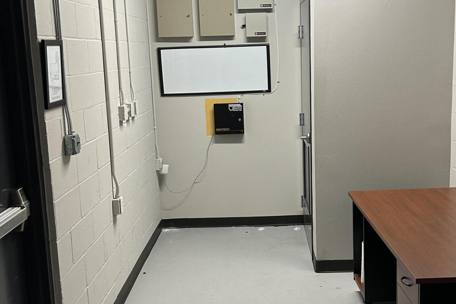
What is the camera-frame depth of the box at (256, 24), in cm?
573.8
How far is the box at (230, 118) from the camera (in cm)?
589.8
